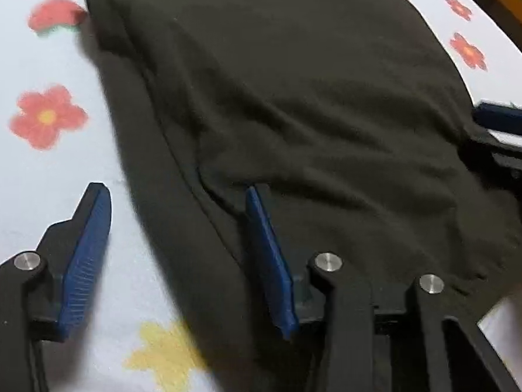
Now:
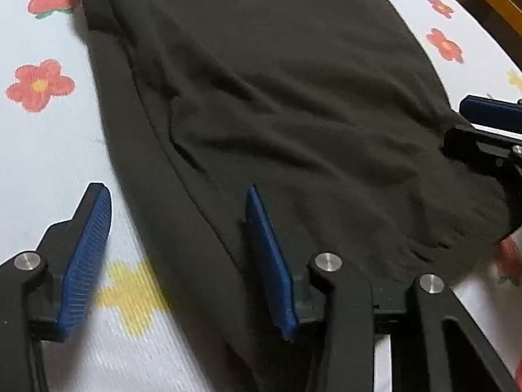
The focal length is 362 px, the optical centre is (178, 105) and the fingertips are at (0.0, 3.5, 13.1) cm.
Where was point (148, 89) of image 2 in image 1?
[172, 123]
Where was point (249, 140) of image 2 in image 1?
[281, 175]
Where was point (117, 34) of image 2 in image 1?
[132, 58]
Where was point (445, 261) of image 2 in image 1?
[481, 293]
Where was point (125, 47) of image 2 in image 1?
[143, 73]
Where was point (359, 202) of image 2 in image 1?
[396, 235]
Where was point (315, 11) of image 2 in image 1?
[343, 21]
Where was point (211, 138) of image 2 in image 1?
[243, 178]
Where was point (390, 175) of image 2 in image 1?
[427, 204]
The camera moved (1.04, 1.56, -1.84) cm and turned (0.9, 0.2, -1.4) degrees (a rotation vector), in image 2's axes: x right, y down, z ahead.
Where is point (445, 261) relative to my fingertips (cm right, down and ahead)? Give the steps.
Same point in image 1: (481, 293)
Lens distortion: too large to triangulate
Depth by eye ≈ 11.6 cm
Right of the camera ≈ 11.8 cm
Down from the camera ≈ 6.9 cm
Offset = (right, down, depth) - fingertips = (11.8, 6.9, 11.6) - (0.0, 3.5, 13.1) = (11.8, 3.4, -1.5) cm
Between the fingers? no
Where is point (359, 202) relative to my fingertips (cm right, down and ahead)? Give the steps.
Same point in image 1: (396, 235)
Lens distortion: too large to triangulate
Depth by eye ≈ 13.2 cm
Right of the camera ≈ 7.5 cm
Down from the camera ≈ 4.0 cm
Offset = (right, down, depth) - fingertips = (7.5, 4.0, 13.2) - (0.0, 3.5, 13.1) = (7.5, 0.5, 0.1) cm
Between the fingers? no
